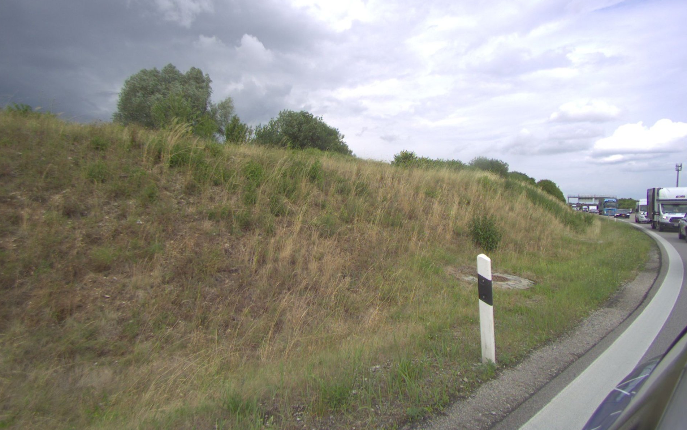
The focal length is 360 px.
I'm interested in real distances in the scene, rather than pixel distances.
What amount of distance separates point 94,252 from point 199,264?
4.66ft

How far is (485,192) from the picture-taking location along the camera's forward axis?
62.6 ft

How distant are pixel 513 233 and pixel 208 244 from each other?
1272cm

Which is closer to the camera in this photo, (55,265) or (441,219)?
(55,265)

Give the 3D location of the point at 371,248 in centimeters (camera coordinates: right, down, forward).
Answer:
(65, 75, 842)

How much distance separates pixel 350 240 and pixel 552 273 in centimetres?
492

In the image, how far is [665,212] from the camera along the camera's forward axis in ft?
85.1

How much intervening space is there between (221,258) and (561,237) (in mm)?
17957

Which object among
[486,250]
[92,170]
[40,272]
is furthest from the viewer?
[486,250]

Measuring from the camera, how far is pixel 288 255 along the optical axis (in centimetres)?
674

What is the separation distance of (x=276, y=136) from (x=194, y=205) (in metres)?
44.4

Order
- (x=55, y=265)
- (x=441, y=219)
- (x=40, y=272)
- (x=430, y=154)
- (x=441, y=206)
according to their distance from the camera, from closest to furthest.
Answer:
(x=40, y=272) < (x=55, y=265) < (x=441, y=219) < (x=441, y=206) < (x=430, y=154)

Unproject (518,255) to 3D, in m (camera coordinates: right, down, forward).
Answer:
(5.49, 1.23, 11.38)

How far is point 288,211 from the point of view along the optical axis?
795cm

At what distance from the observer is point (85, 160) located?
650 cm

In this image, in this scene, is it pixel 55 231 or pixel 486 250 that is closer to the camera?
pixel 55 231

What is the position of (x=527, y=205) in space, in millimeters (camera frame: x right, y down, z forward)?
(11447, -531, 22425)

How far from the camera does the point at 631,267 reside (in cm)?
987

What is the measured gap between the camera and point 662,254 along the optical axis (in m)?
13.3

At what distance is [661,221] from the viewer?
27.6m

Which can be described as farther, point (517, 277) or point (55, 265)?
point (517, 277)

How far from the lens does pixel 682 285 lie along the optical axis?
748cm

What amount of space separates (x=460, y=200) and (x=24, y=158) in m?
13.8
